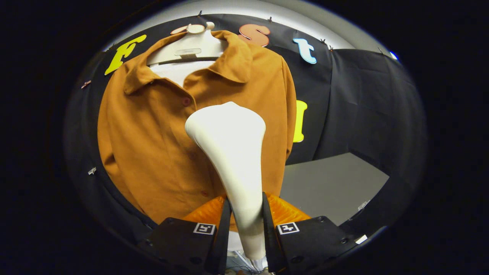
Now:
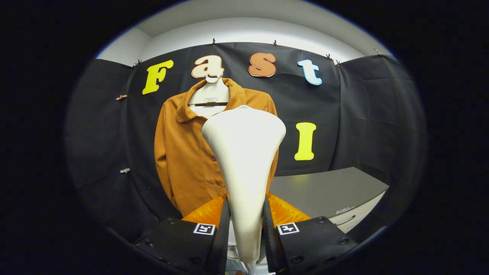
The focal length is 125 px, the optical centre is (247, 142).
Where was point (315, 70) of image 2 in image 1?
[310, 50]
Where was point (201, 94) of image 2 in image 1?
[173, 48]
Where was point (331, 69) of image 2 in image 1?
[324, 52]
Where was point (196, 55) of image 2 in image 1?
[175, 26]
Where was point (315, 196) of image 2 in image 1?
[329, 193]
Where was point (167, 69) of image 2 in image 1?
[137, 43]
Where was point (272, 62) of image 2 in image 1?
[266, 34]
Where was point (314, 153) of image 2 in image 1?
[304, 135]
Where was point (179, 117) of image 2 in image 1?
[128, 85]
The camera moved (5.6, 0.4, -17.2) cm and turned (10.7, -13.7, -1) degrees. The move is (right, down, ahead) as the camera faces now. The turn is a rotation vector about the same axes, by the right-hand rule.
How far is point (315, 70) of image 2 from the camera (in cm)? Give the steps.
Match in image 1: (310, 50)
Lens distortion: too large to triangulate
Estimated depth ≈ 75.2 cm
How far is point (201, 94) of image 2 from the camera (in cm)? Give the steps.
Match in image 1: (173, 48)
Lens distortion: too large to triangulate
Estimated depth ≈ 36.2 cm
